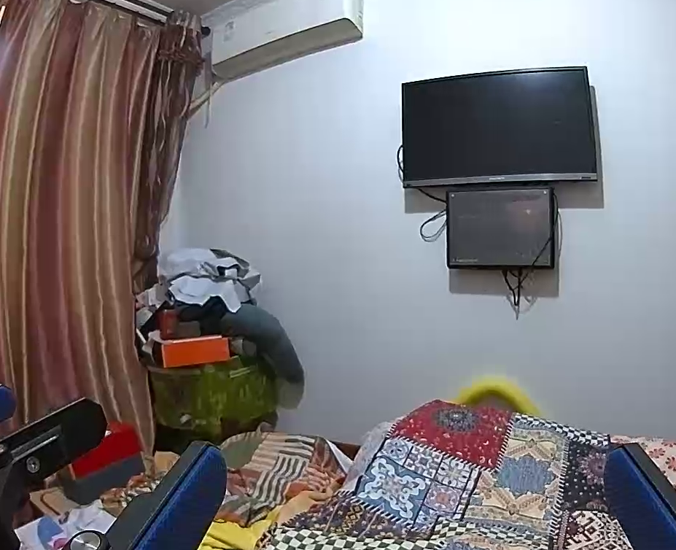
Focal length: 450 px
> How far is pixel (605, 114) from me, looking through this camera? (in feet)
4.5 ft
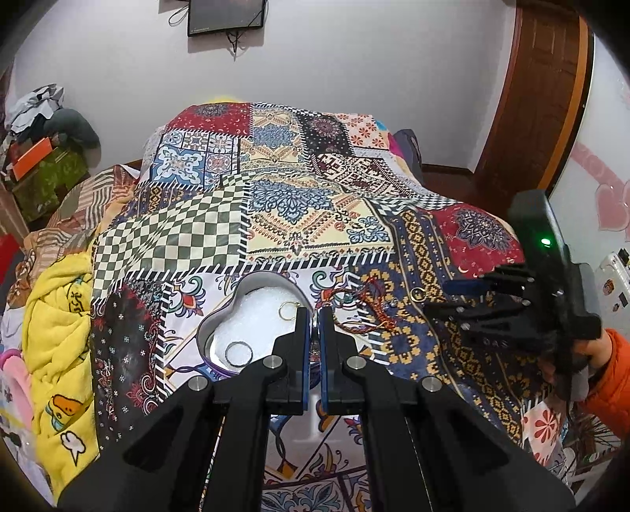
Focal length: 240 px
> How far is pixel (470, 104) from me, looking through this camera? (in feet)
4.6 ft
